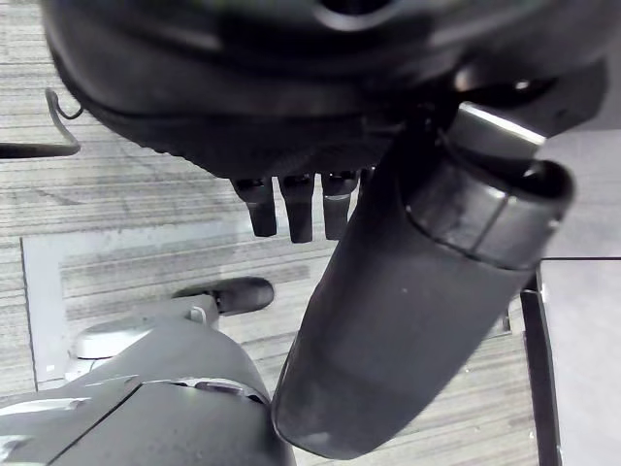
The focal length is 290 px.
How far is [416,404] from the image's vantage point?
0.203 ft

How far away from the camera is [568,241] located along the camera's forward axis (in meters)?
0.62

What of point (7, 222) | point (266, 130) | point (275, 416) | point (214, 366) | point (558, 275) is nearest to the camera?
point (266, 130)

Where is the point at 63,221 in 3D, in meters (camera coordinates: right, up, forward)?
(-0.466, 0.042, 0.520)

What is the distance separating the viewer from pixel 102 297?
0.54 m

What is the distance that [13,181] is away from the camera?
1.637 feet

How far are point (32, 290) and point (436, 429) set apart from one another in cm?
85.5

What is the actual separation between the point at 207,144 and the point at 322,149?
0.03 m

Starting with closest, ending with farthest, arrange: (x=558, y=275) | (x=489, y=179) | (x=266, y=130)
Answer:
1. (x=489, y=179)
2. (x=266, y=130)
3. (x=558, y=275)

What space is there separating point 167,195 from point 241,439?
0.54m

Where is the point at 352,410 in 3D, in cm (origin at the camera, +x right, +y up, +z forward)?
(0.6, -3.7, 6.6)

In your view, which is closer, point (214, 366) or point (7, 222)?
point (214, 366)

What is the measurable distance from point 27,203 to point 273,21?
2.280 ft

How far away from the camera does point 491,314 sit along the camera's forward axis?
49mm

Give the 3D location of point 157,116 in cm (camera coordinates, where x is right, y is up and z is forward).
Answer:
(-3.2, 2.5, 5.7)

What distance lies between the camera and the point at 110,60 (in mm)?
46

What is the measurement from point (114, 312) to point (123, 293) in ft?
0.12

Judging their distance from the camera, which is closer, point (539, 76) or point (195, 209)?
point (539, 76)

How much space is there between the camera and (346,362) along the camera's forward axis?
0.06 m

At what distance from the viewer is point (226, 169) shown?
0.277 ft

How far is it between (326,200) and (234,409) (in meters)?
0.11

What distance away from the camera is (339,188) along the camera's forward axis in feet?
0.46

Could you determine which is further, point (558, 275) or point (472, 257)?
point (558, 275)
